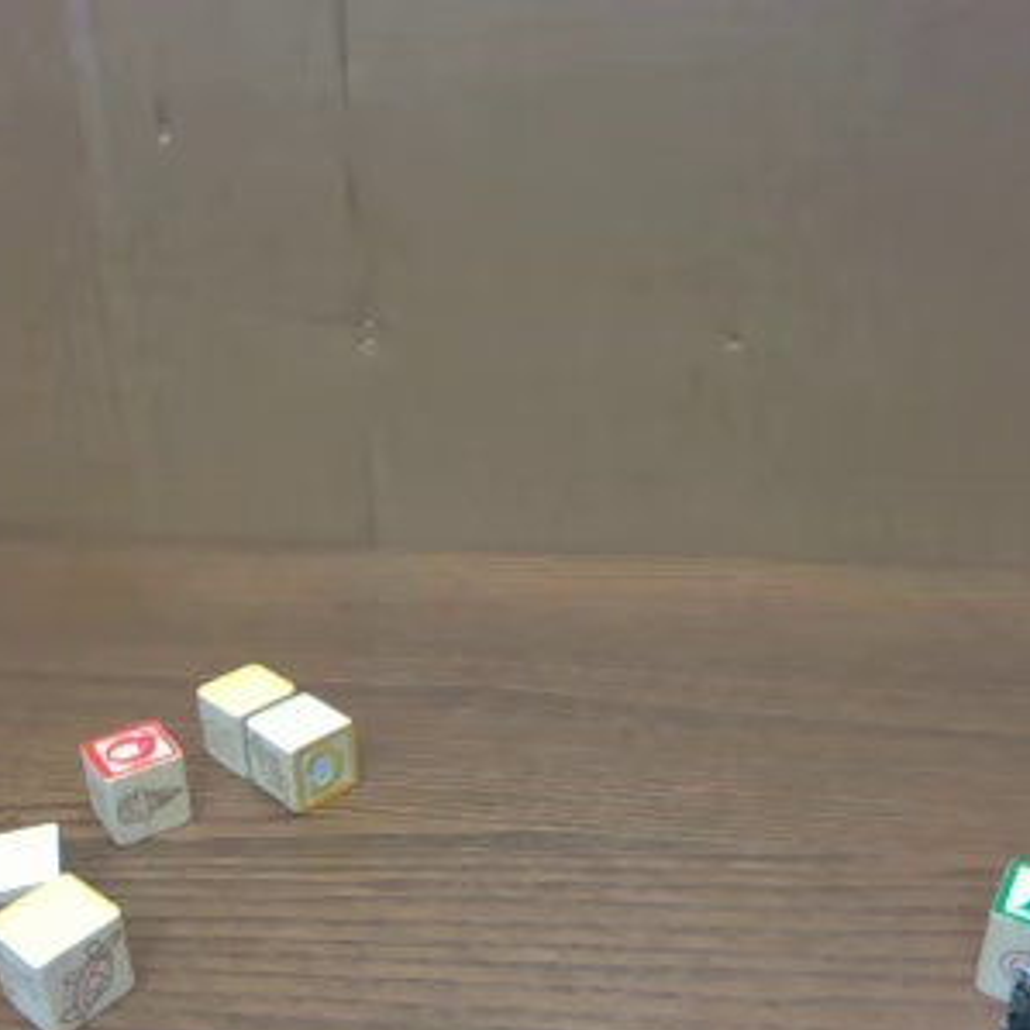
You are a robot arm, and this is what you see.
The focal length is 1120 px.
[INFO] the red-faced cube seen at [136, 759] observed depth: 41cm
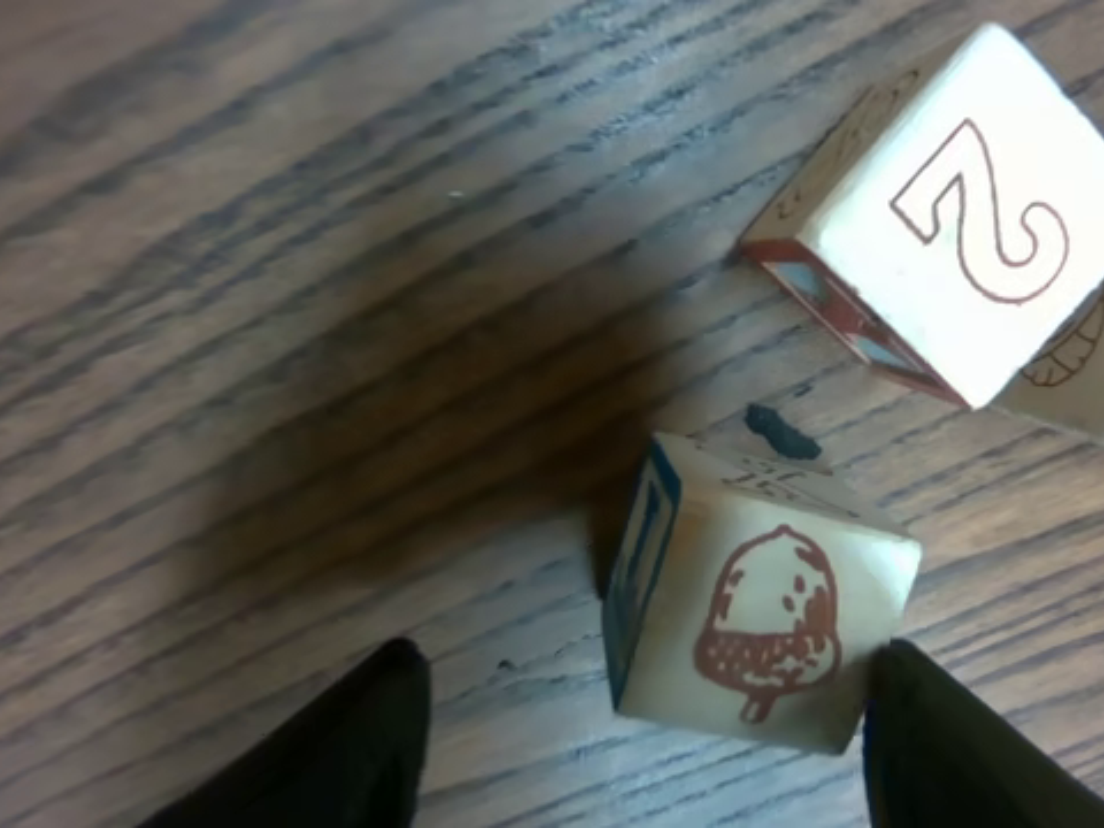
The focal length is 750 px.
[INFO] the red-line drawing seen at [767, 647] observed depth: 9cm
